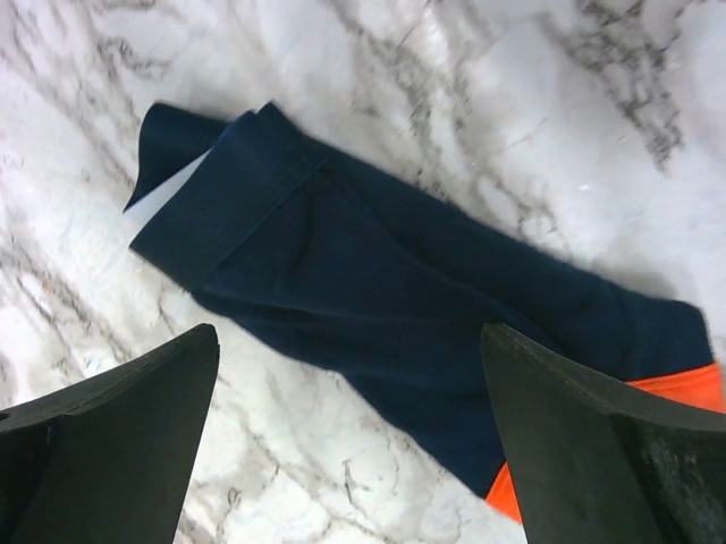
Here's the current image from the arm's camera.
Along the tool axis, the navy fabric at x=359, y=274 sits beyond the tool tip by 2.9 cm.
